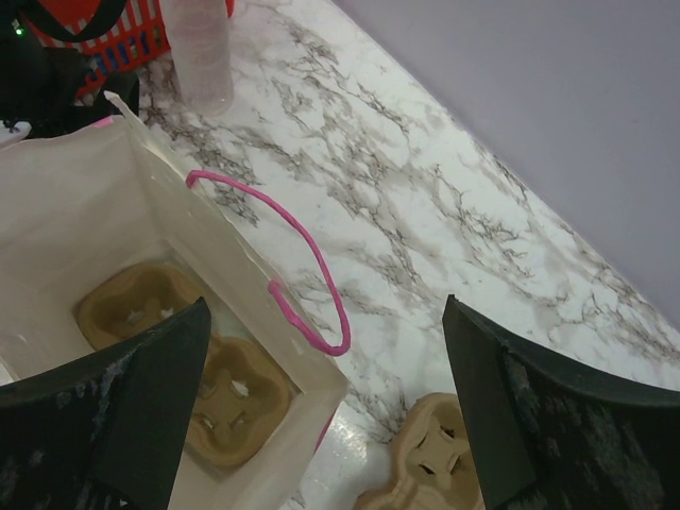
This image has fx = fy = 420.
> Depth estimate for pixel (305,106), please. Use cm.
It's about 56.9 cm away.
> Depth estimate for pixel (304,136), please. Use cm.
It's about 55.5 cm away.
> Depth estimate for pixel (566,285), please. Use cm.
It's about 56.2 cm away.
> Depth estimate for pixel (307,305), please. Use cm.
It's about 48.7 cm away.
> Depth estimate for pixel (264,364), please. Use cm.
It's about 42.1 cm away.
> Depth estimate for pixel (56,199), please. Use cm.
It's about 25.4 cm away.
